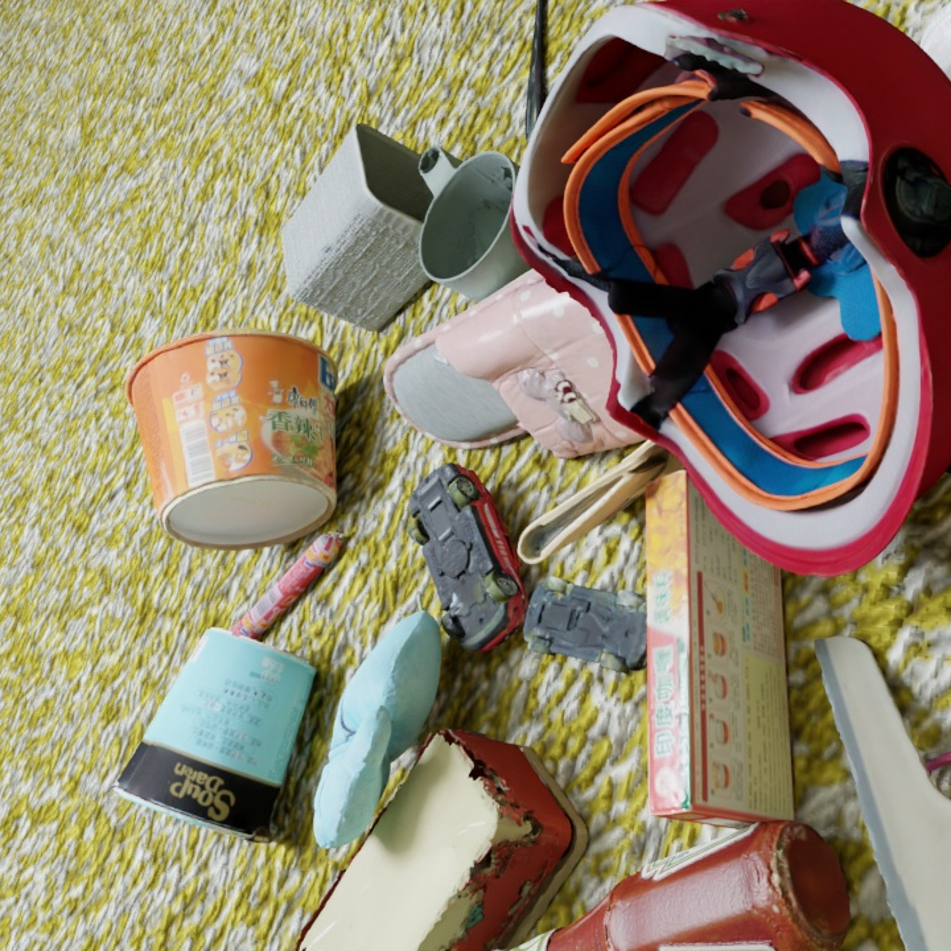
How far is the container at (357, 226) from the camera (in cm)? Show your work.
Edge pixels: (357, 123), (357, 327)
Actual size ≈ 15.0 cm
Apparent size = 327 - 123 = 204 px
Focal length ≈ 1210 px
Distance from the camera = focal length * actual size / apparent size = 1210 * 15.0 / 204 = 89.0 cm
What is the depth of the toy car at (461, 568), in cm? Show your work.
Edge pixels: (437, 467), (499, 644)
Actual size ≈ 11.3 cm
Apparent size = sqrt((499 - 437)^2 + (644 - 467)^2) = 188 px
Distance from the camera = focal length * actual size / apparent size = 1210 * 11.3 / 188 = 72.7 cm
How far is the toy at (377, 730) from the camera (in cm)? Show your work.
Edge pixels: (431, 616), (317, 845)
Actual size ≈ 14.6 cm
Apparent size = sqrt((431 - 317)^2 + (845 - 616)^2) = 256 px
Distance from the camera = focal length * actual size / apparent size = 1210 * 14.6 / 256 = 69.0 cm
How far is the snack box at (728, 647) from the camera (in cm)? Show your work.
Edge pixels: (683, 470), (697, 822)
Actual size ≈ 16.3 cm
Apparent size = sqrt((697 - 683)^2 + (822 - 470)^2) = 352 px
Distance from the camera = focal length * actual size / apparent size = 1210 * 16.3 / 352 = 56.0 cm
